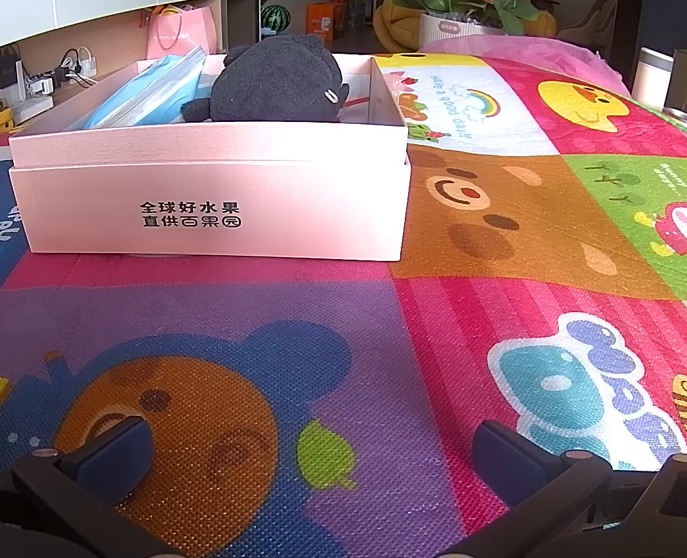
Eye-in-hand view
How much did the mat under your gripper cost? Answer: I can't tell what the mat cost just from looking at it.
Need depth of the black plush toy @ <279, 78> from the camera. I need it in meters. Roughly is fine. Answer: 0.26 m.
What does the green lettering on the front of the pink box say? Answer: The lettering is black, not green.
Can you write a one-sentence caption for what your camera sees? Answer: An open box holding a dark plush item and a plastic packet sits on a colorful cartoon mat in front of a gripper.
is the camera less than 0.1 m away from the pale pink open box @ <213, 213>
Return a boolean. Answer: False
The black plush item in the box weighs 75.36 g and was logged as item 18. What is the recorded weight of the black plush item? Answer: 75.36 g
